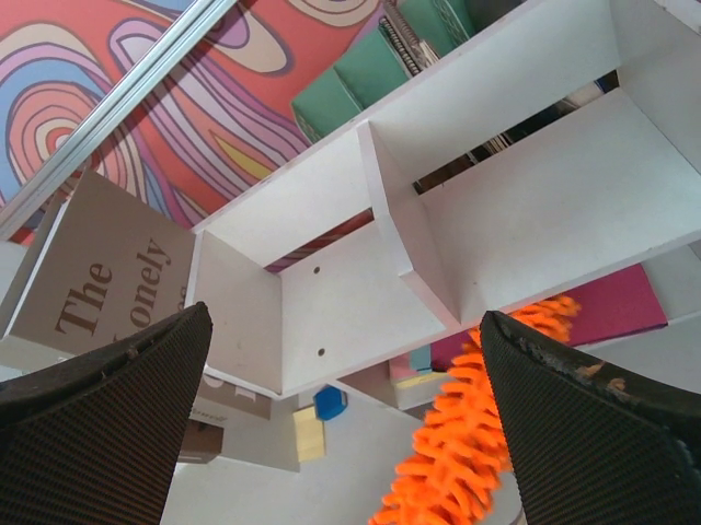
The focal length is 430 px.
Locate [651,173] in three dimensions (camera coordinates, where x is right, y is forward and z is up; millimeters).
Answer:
(211, 300, 66)

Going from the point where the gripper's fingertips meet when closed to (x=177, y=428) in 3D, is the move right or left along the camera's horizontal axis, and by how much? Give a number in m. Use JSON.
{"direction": "left", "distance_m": 0.047}

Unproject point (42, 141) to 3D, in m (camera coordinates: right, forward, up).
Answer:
(-0.431, 0.603, 0.177)

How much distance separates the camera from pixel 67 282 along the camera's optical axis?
0.29 meters

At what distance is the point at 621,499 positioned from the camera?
7.4cm

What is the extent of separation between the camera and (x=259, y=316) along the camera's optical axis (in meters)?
0.43

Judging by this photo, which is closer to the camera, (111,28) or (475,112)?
(475,112)

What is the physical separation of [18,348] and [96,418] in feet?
0.78

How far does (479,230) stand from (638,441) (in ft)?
1.00

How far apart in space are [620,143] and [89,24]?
59.1 centimetres

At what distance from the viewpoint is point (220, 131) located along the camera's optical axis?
0.66 m

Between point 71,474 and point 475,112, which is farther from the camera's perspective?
point 475,112

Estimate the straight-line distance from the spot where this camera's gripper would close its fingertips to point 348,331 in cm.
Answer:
24.9

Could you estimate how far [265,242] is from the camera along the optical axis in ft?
1.44

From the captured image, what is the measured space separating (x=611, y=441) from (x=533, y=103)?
1.062 feet

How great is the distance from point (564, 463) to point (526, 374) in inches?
0.97

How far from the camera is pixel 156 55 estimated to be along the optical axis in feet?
1.73

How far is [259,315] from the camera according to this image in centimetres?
42.7

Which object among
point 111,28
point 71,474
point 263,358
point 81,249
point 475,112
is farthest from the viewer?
point 111,28

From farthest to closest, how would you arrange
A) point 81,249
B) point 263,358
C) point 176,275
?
point 263,358 → point 176,275 → point 81,249

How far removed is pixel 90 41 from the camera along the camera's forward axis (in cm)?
53.3

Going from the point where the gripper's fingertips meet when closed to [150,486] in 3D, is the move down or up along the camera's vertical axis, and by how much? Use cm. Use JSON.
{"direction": "down", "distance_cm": 3.7}

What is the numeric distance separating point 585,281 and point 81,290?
1.144 ft

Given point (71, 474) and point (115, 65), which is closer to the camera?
point (71, 474)

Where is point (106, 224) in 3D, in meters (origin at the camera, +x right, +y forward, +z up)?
(-0.188, 0.334, 0.033)

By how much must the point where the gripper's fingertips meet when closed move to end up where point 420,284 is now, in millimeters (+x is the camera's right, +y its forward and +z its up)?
(48, 136, 6)

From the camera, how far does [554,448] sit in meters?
0.10
